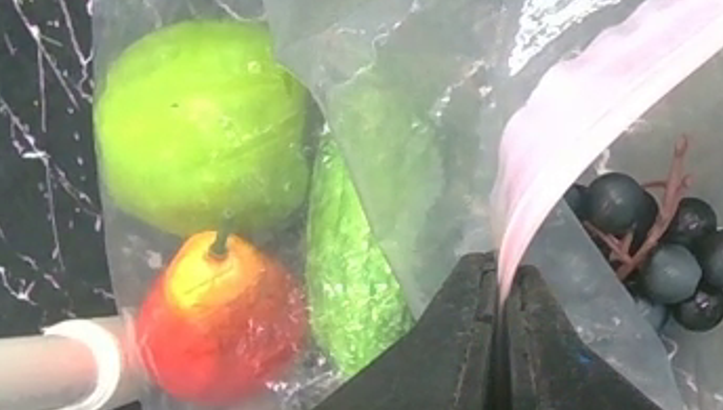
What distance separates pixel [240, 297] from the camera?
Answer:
33.0 cm or so.
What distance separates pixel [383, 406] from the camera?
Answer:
8.7 cm or so.
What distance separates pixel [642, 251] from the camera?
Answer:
26.9 cm or so.
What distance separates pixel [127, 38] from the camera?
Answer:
39.1 cm or so.
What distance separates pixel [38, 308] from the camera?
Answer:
39.7 cm or so.
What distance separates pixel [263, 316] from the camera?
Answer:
33.2 cm or so.
